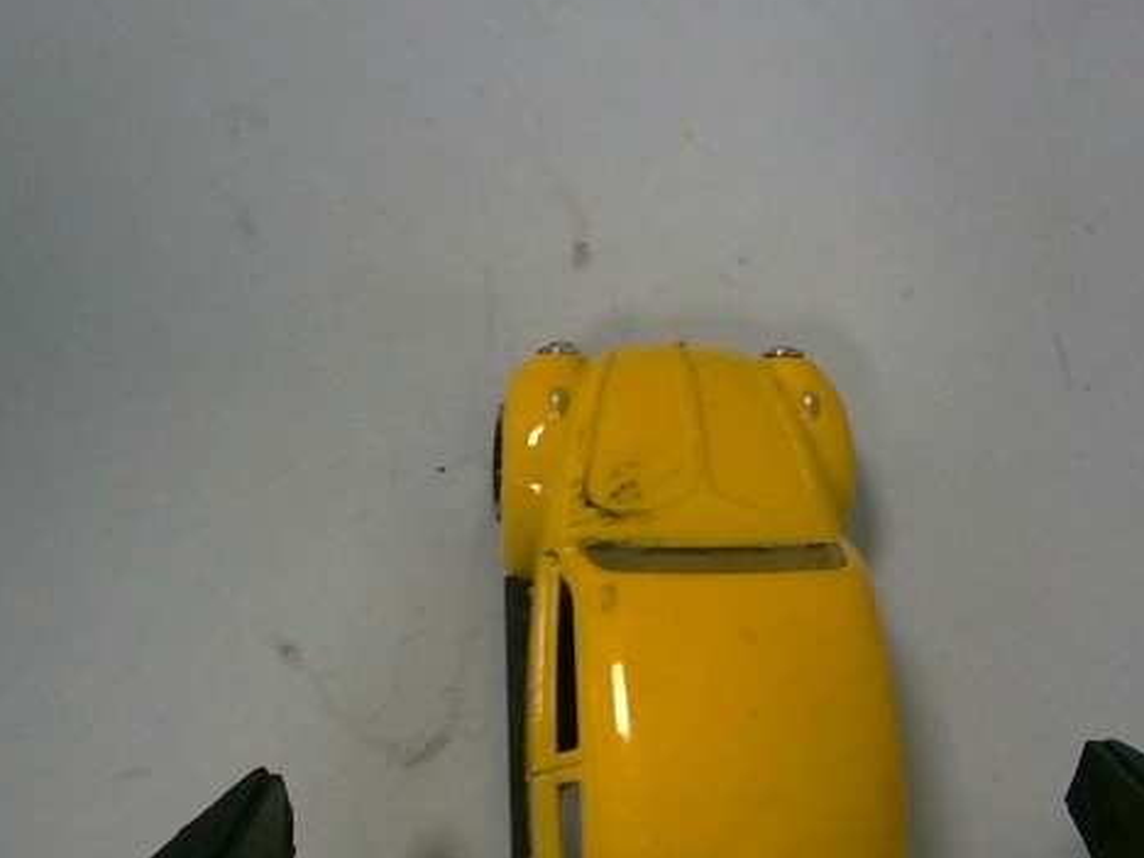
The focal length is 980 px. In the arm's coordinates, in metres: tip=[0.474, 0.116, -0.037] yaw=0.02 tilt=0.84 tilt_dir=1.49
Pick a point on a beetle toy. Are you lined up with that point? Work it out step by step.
Beetle toy: at (707, 744)
Spot straight below the gripper: (639, 777)
Offset right in the image ≈ 0.005 m
Offset up in the image ≈ 0.003 m
Image right, in the arm's axes = (cos(yaw), sin(yaw)) = (cos(0.02), sin(0.02)) = (1.000, 0.020)
Image up, in the arm's axes = (-sin(yaw), cos(yaw)) = (-0.020, 1.000)
Move = offset right × image right + offset up × image up = 0.005 × (1.000, 0.020) + 0.003 × (-0.020, 1.000) = (0.005, 0.003) m
Target = tip + move = (0.474, 0.116) + (0.005, 0.003) = (0.479, 0.119) m
Length of the move = √(0.005² + 0.003²) = 0.006 m
Lined up (within 0.02 m)? 0.006 < 0.02, so yes
